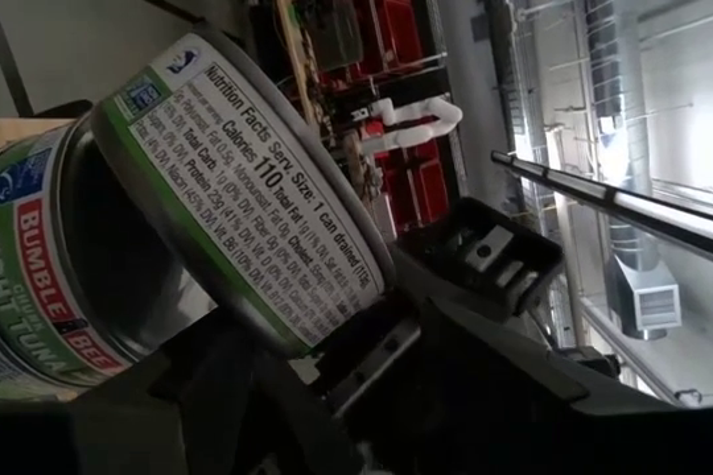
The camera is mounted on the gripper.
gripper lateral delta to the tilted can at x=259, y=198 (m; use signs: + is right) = -0.02
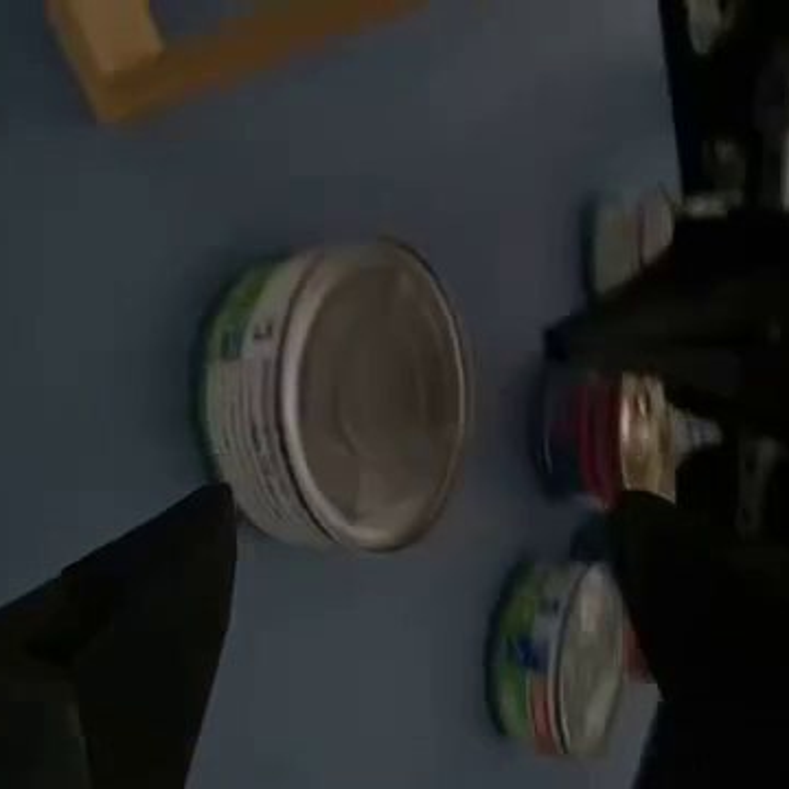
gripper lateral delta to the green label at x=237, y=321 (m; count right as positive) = -0.04
